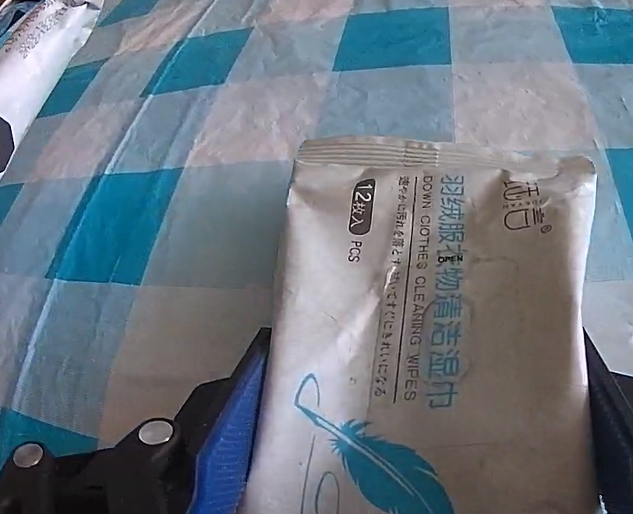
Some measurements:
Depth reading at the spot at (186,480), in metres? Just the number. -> 0.076
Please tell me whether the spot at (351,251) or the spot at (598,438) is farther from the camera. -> spot at (351,251)
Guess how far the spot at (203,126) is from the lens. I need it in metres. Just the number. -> 0.212
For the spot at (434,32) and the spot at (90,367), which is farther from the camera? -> spot at (434,32)
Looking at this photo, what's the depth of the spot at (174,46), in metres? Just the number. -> 0.271
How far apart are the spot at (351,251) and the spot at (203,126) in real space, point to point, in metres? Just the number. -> 0.121
